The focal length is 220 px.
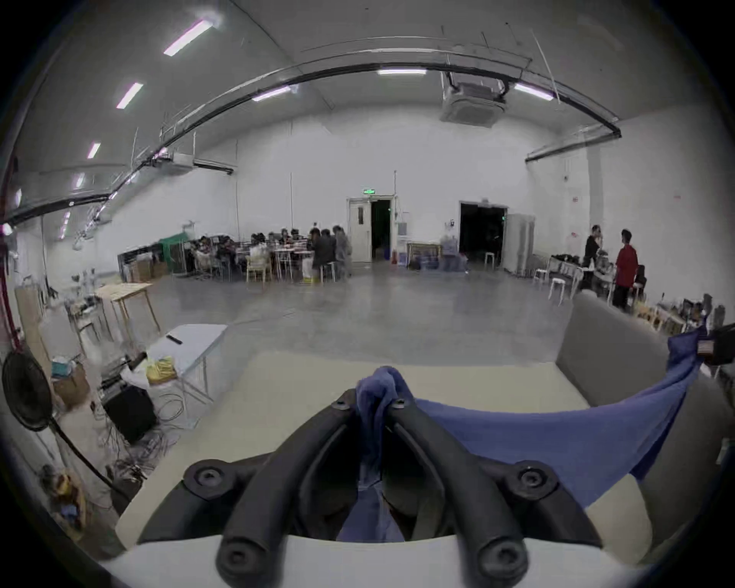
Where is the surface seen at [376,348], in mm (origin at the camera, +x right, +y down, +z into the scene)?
(93, 590, 2340)

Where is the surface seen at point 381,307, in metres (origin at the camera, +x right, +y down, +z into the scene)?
(0.209, 0.212, 3.479)

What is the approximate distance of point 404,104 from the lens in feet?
16.667

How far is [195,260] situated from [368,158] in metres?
6.149

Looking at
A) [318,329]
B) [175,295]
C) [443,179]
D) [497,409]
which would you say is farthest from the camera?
[443,179]

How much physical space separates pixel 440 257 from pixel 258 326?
4975 millimetres

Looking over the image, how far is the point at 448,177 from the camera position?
574.1 centimetres

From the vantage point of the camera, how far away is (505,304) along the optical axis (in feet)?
11.630

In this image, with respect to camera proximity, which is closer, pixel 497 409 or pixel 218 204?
pixel 497 409

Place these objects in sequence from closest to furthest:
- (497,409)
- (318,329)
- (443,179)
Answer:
(497,409) → (318,329) → (443,179)

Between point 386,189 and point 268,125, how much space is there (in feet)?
16.611

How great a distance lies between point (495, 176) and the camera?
5450 mm

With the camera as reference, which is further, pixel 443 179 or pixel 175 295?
pixel 443 179

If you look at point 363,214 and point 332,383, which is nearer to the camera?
point 332,383

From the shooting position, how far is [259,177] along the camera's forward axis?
645.0cm

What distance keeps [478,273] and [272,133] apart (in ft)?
27.349

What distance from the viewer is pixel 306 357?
51.47 inches

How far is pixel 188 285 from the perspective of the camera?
16.219ft

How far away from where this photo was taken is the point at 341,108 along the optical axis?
535.9 centimetres

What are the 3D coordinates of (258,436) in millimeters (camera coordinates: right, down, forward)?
(-456, 594, 710)

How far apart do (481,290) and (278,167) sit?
726.5 centimetres

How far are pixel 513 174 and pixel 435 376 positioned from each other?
7397mm

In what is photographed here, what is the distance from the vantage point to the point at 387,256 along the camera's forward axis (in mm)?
7203
